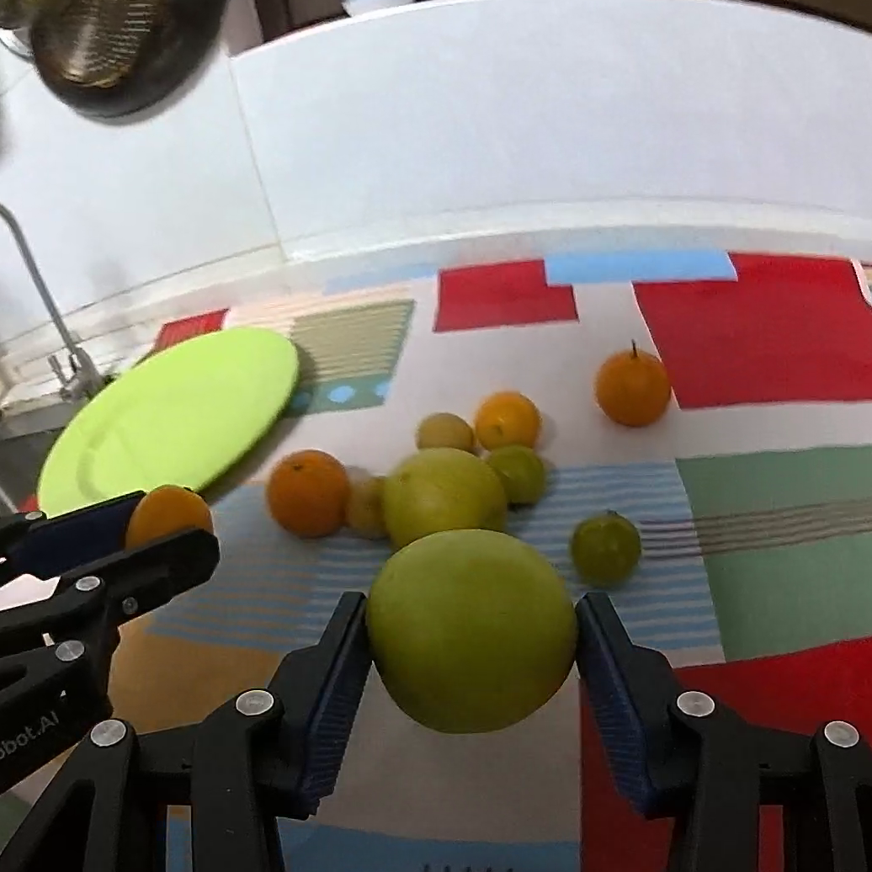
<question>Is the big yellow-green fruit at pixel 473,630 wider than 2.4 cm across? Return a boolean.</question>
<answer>true</answer>
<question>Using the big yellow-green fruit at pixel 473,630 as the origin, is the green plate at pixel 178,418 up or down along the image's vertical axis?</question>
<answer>up</answer>
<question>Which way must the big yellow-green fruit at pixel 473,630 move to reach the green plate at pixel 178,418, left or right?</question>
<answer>left</answer>
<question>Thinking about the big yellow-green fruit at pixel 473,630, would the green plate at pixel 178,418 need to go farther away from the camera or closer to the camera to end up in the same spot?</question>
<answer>closer</answer>
